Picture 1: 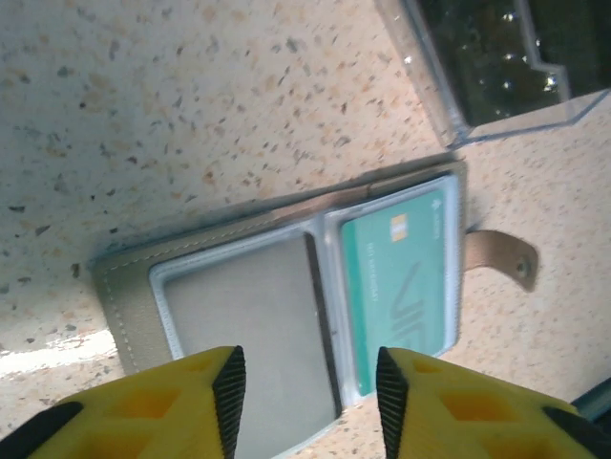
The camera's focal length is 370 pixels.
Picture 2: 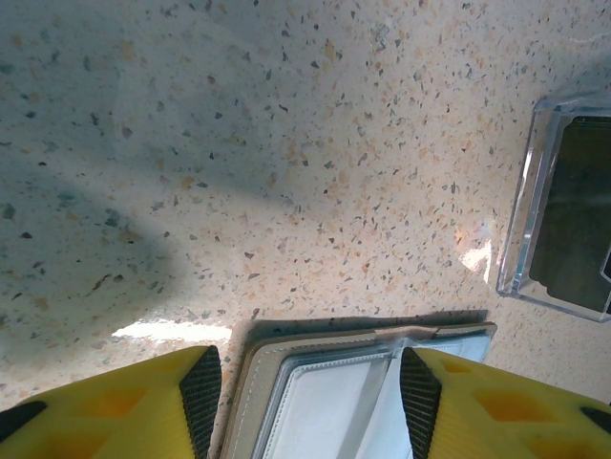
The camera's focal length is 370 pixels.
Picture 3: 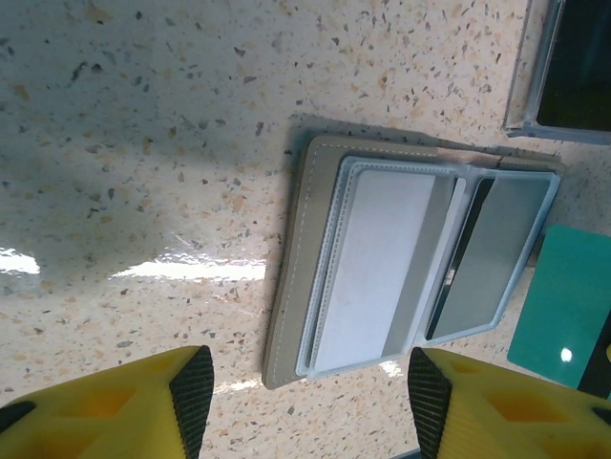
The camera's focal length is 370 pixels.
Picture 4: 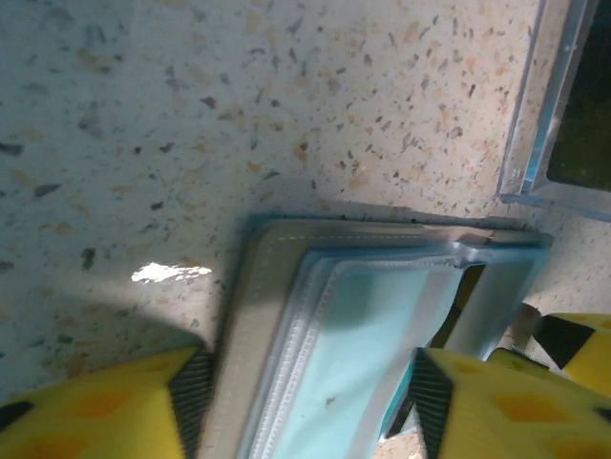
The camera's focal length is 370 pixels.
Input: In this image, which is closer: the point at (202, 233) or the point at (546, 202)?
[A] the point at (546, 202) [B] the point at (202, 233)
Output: B
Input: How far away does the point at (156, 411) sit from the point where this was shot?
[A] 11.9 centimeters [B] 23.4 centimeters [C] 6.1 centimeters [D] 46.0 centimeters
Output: C
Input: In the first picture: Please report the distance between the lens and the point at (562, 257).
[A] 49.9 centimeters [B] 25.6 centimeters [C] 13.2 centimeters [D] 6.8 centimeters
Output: B
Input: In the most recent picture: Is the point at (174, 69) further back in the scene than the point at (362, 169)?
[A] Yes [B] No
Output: B
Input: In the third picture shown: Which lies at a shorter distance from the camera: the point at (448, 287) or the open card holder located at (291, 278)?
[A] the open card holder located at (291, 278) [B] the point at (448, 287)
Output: A
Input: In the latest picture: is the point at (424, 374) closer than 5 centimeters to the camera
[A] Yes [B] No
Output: B
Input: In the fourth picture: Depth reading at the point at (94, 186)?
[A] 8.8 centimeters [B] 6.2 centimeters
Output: B
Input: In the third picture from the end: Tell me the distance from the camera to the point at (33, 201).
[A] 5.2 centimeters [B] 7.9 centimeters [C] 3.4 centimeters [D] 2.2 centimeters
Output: B
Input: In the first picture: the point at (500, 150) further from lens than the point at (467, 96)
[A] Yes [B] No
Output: A
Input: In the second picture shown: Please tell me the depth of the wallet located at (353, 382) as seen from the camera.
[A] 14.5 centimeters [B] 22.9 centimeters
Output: A
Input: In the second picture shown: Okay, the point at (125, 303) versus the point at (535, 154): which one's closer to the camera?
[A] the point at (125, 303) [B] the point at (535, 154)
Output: A
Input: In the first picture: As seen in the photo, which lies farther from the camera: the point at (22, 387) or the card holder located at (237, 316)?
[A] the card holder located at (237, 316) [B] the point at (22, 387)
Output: A
